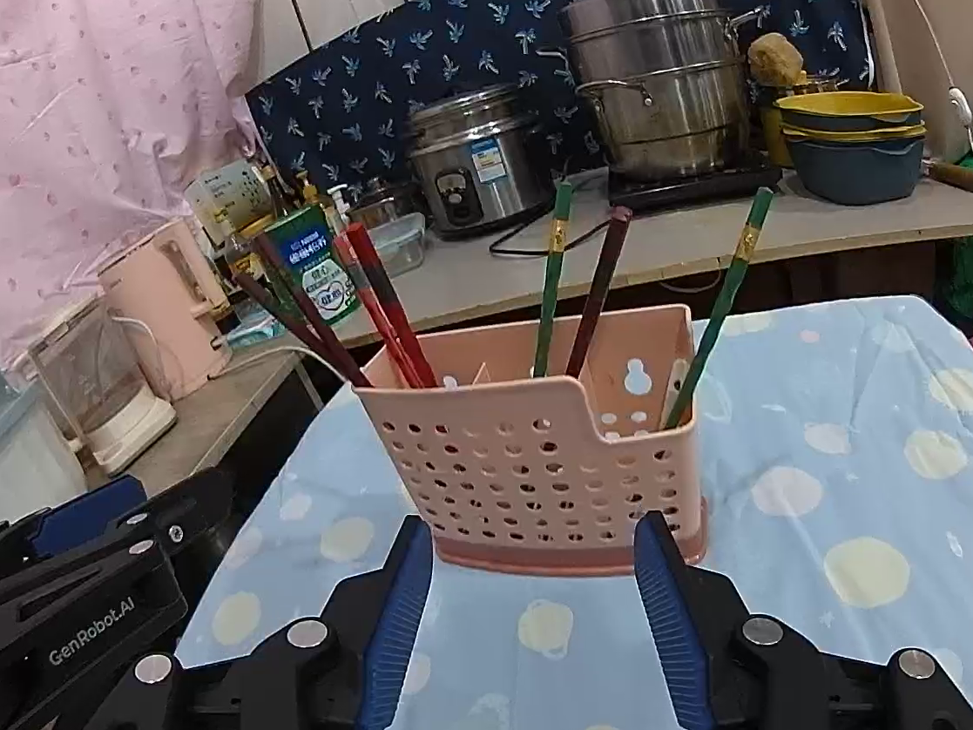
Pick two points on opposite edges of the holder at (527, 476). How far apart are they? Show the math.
Real size ≈ 15.8 cm
Opposite edges: (519, 323), (547, 574)
Size in the image = √((547 - 519)² + (574 - 323)²) = 253 px
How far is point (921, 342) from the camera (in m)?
0.405
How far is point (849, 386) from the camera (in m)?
0.392
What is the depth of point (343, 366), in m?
0.285
